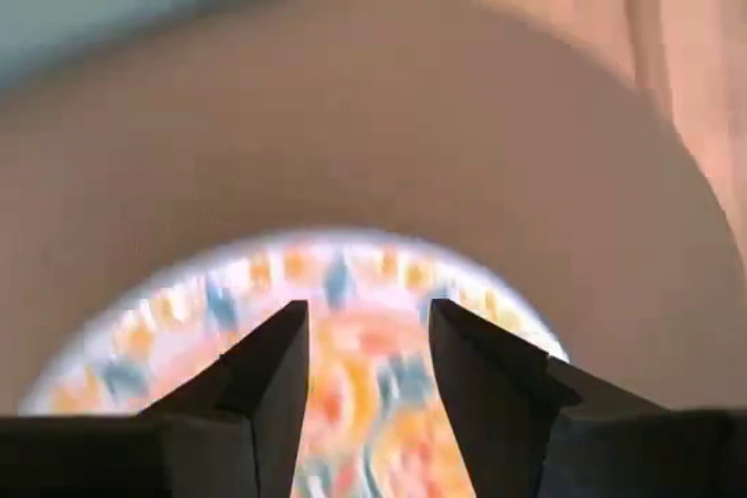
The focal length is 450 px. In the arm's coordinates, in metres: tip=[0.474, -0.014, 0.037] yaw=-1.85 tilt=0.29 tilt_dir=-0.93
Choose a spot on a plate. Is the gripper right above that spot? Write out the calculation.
Plate: pixel (370, 275)
Going straight down, the gripper lands at: (342, 294)
Gap right in the picture ≈ 0.009 m
Gap up in the picture ≈ 0.006 m
Picture right, in the arm's axes = (cos(yaw), sin(yaw)) = (cos(-1.85), sin(-1.85)) = (-0.276, -0.961)
Picture up, in the arm's axes = (-sin(yaw), cos(yaw)) = (0.961, -0.276)
Move = gap right * picture right + gap up * picture up = 0.009 * (-0.276, -0.961) + 0.006 * (0.961, -0.276) = (0.003, -0.010) m
New position = tip + move = (0.474, -0.014) + (0.003, -0.010) = (0.477, -0.024) m
Length of the move = sqrt(0.003^2 + (-0.010)^2) = 0.010 m
Lined up (within 0.02 m)? 0.010 < 0.02, so yes
